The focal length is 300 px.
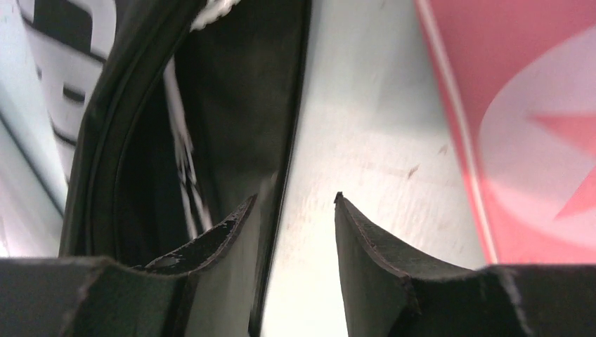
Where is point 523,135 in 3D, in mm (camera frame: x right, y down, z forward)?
(88, -13, 119)

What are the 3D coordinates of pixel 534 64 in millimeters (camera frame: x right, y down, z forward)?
(84, -37, 107)

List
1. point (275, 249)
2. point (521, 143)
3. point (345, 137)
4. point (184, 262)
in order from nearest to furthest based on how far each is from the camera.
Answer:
point (184, 262)
point (521, 143)
point (345, 137)
point (275, 249)

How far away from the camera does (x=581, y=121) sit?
0.108m

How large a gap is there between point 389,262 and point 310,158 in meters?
0.124

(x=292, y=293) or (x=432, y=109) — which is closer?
(x=432, y=109)

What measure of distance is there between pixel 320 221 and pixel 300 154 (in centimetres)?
4.9

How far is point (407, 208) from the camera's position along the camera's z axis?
17.7 centimetres

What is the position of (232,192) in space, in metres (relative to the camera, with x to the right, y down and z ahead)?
(-0.053, 0.019, 0.234)

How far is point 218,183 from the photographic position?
0.236m

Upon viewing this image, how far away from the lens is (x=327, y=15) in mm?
155

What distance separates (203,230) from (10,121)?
0.279 m

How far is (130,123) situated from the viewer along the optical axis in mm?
179

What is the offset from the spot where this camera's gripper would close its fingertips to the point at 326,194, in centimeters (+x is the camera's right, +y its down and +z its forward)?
(1.8, 0.0, 4.8)

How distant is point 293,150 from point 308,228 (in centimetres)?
5.9

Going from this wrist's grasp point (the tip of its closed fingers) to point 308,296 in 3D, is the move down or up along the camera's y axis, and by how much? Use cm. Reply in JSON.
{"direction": "down", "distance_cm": 8.6}

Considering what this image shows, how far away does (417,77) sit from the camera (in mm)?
148

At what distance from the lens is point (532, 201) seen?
0.423 feet

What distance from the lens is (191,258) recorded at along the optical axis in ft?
0.249

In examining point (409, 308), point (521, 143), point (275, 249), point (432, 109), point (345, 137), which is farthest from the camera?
point (275, 249)

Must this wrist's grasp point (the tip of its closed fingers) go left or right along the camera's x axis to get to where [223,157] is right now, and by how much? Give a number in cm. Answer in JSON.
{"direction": "left", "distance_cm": 5.5}

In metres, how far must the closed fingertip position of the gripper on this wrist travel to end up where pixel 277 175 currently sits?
0.062

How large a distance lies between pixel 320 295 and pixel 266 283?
50mm

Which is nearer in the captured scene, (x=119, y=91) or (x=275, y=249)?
(x=119, y=91)

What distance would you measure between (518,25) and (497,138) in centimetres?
4.3

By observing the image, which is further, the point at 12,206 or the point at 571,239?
the point at 12,206

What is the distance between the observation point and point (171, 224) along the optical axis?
0.271 m
